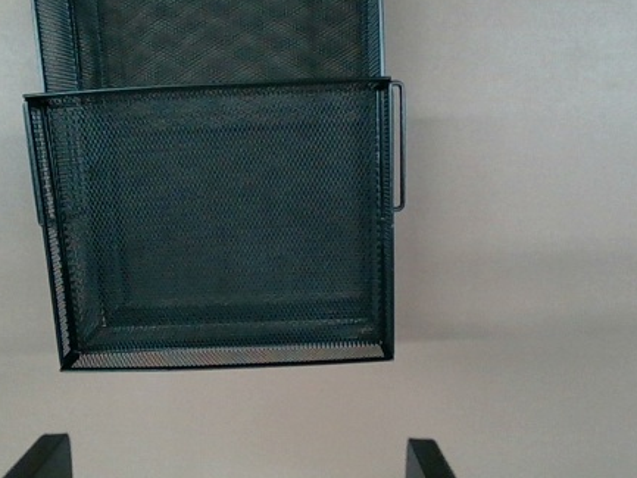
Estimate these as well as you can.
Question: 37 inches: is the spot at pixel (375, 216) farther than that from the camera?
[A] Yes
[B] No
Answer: B

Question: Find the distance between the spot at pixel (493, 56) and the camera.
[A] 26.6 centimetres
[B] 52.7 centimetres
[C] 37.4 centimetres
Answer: B

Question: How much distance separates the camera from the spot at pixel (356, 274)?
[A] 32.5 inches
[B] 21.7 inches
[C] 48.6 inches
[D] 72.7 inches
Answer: B

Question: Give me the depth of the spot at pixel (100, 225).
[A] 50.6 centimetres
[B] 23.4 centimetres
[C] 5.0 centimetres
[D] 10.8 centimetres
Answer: A

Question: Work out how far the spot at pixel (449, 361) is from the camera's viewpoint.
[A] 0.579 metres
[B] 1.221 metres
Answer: A

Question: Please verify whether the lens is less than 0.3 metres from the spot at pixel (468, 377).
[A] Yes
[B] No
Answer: B

